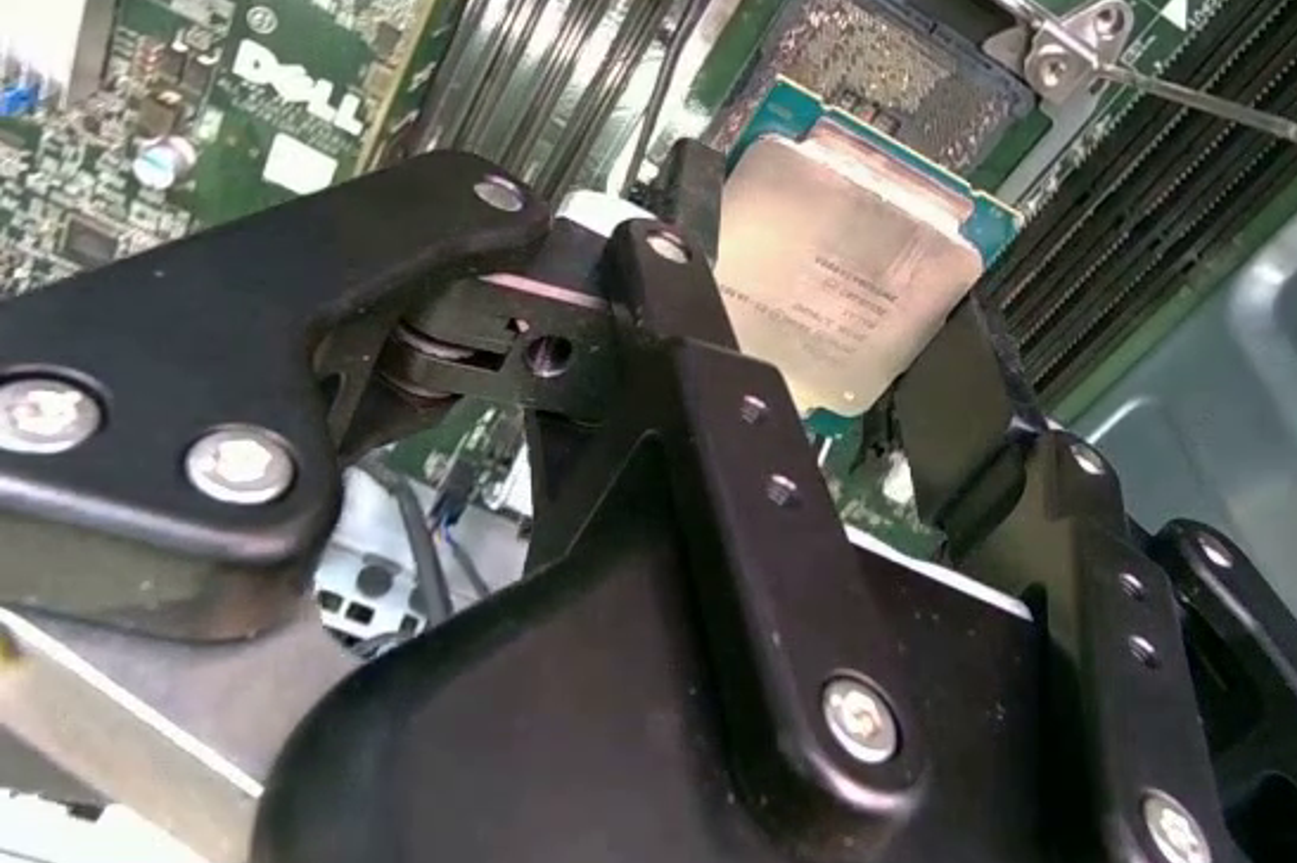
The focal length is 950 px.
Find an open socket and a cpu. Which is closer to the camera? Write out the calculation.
Open socket: at (914, 50), depth: about 18.0 cm
Cpu: at (842, 273), depth: about 14.7 cm
Depths: 14.7 < 18.0
Closer to the camera: cpu
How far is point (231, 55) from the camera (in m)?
0.187
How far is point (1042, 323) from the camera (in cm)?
21.6
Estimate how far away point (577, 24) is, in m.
0.179
